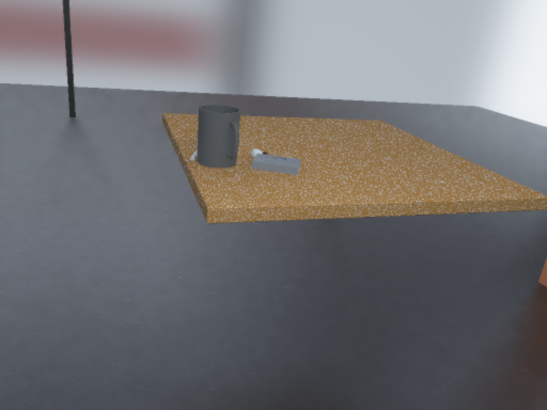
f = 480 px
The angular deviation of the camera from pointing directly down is 68°.
